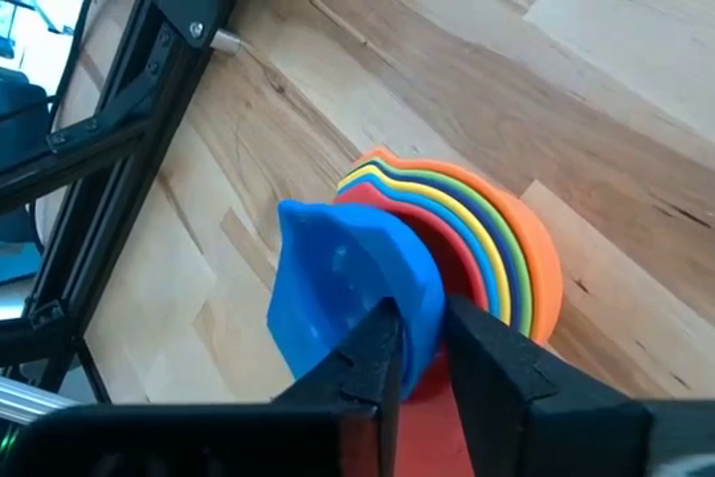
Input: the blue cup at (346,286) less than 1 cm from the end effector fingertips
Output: no
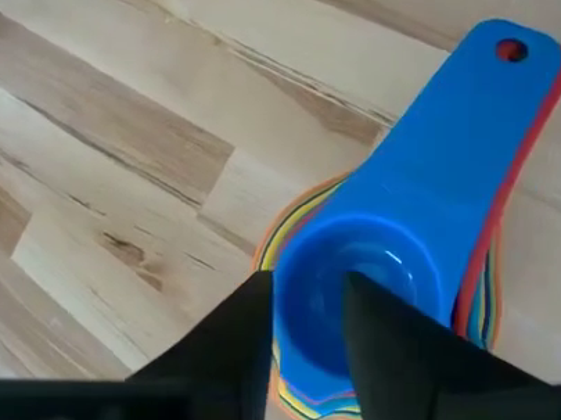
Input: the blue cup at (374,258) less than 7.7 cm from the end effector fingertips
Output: yes
